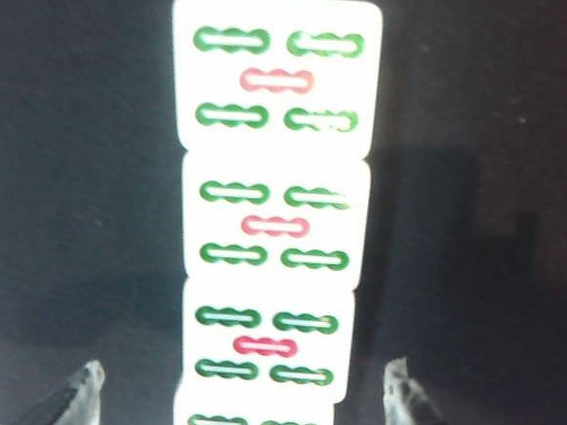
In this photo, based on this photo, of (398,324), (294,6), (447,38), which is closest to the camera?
(294,6)

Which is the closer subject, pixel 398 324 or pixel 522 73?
pixel 522 73

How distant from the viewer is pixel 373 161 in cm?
12.3

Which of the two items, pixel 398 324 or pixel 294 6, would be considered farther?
pixel 398 324

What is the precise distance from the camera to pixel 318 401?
12.1cm

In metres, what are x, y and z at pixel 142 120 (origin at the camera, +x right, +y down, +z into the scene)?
(-0.040, -0.026, 0.124)

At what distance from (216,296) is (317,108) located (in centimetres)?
5.4

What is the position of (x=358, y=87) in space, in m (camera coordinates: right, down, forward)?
(0.017, -0.028, 0.098)

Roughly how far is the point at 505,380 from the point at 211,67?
12.9 cm

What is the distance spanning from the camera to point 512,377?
140 mm

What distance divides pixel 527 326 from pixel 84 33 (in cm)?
15.3

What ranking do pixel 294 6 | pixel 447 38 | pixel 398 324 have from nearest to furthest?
pixel 294 6
pixel 447 38
pixel 398 324

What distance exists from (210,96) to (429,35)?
5.9cm

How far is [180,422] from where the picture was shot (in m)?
0.124

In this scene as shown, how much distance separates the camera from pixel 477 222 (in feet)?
0.417

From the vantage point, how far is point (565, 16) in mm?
112

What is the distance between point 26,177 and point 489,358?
0.151 m

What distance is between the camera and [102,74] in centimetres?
12.1

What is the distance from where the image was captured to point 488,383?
14.1 centimetres

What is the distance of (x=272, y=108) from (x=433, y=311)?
0.081m

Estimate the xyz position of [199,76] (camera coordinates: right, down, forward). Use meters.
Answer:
(-0.019, -0.031, 0.099)

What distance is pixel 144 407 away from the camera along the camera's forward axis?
151 mm

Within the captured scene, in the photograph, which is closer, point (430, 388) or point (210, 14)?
point (210, 14)
